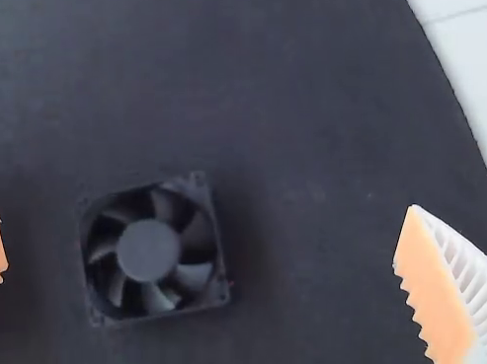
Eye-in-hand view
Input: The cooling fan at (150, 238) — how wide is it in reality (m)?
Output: ~0.090 m
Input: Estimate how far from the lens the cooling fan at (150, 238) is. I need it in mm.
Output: ~344 mm
